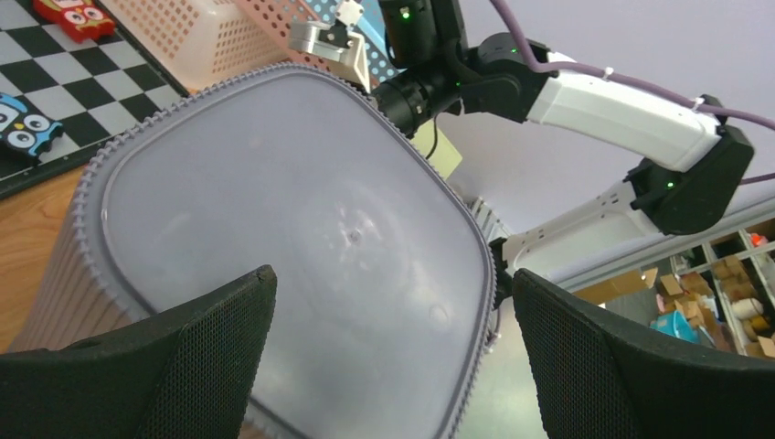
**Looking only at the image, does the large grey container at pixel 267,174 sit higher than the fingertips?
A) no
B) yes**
B) yes

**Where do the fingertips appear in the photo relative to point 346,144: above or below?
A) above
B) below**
B) below

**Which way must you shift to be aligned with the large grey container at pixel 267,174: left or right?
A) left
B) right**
A) left

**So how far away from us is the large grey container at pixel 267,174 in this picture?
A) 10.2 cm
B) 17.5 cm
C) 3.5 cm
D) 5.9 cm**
B) 17.5 cm

